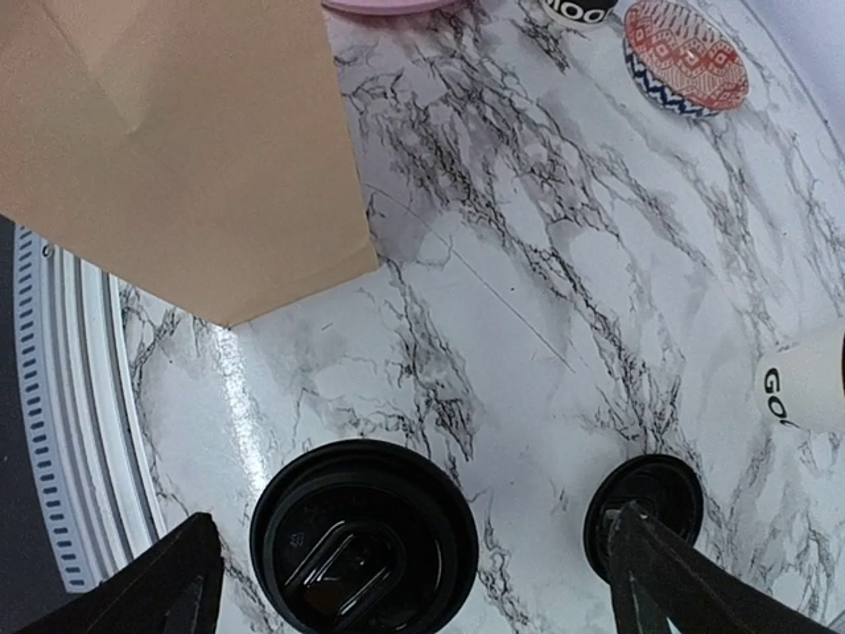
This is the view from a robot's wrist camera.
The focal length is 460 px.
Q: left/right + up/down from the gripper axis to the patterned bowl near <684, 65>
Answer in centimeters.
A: It's 24.5 cm to the right and 15.0 cm up in the gripper's frame.
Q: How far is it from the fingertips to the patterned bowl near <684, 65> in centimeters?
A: The patterned bowl near <684, 65> is 42.7 cm away.
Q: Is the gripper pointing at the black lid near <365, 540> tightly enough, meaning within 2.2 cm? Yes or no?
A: No
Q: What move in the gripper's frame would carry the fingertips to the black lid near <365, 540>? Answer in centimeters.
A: In the end effector's own frame, reaching the black lid near <365, 540> takes a move of 1.7 cm to the left, 4.6 cm down and 3.4 cm forward.
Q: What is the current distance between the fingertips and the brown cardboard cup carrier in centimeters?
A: Close to 12.4 cm.
